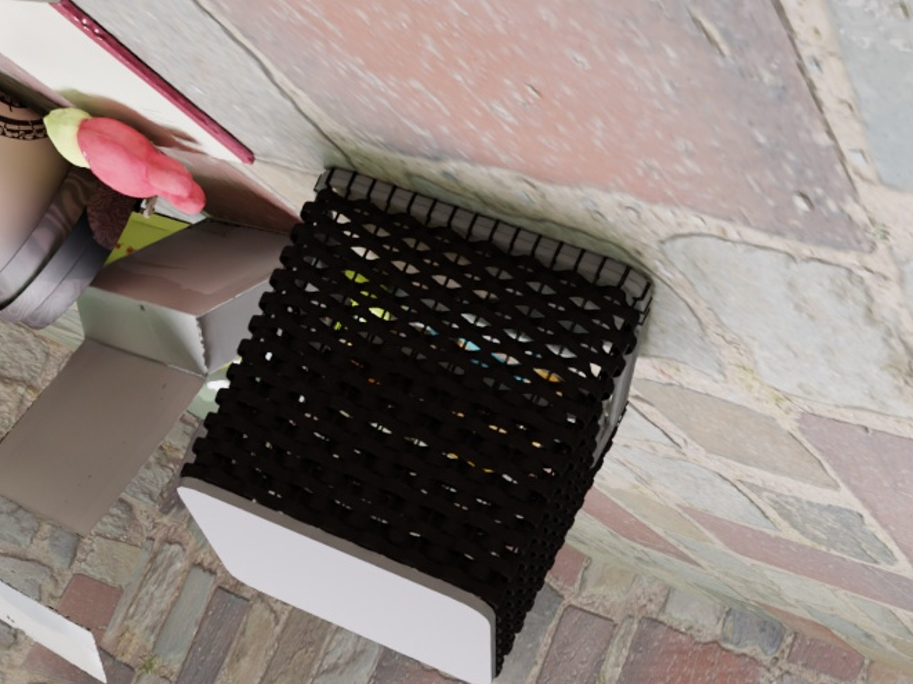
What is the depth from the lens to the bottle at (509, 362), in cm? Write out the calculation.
Edges: (457, 339), (558, 383)
Actual size across the line of sight ≈ 10.4 cm
Size in pixels = sqrt((558 - 457)^2 + (383 - 339)^2) = 110 px
Focal length ≈ 1270 px
Distance from the camera = focal length * actual size / size in pixels = 1270 * 10.4 / 110 = 120.1 cm
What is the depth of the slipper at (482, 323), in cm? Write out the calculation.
Edges: (371, 309), (611, 346)
Actual size across the line of sight ≈ 21.3 cm
Size in pixels = sqrt((611 - 371)^2 + (346 - 309)^2) = 243 px
Distance from the camera = focal length * actual size / size in pixels = 1270 * 21.3 / 243 = 111.3 cm
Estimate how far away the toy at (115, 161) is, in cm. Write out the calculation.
Edges: (50, 112), (203, 210)
Actual size across the line of sight ≈ 13.6 cm
Size in pixels = sqrt((203 - 50)^2 + (210 - 112)^2) = 182 px
Distance from the camera = focal length * actual size / size in pixels = 1270 * 13.6 / 182 = 94.9 cm
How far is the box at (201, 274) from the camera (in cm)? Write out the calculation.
Edges: (97, 275), (255, 309)
Actual size across the line of sight ≈ 16.6 cm
Size in pixels = sqrt((255 - 97)^2 + (309 - 275)^2) = 162 px
Distance from the camera = focal length * actual size / size in pixels = 1270 * 16.6 / 162 = 130.1 cm
